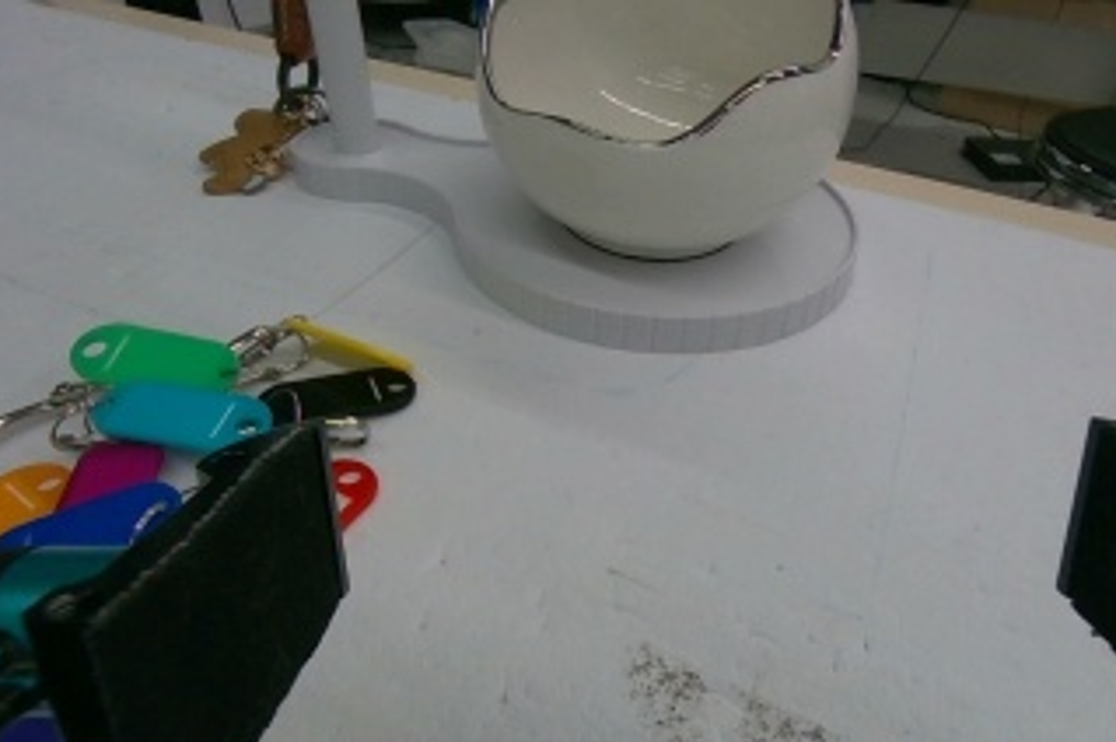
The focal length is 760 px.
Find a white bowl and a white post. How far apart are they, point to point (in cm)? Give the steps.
White bowl: pixel (666, 103), depth ≈ 31.2 cm
White post: pixel (337, 43), depth ≈ 31.4 cm
Gap in the image plane ≈ 13.9 cm
Depth gap = 31.4 - 31.2 = 0.2 cm
Straight-line distance = sqrt(gap in the image plane^2 + depth gap^2) = sqrt(13.9^2 + 0.2^2) = 13.9 cm
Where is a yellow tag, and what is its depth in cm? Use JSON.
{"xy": [337, 348], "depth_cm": 24.6}
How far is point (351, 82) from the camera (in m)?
0.325
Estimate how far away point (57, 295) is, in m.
0.270
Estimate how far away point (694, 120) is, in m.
0.309
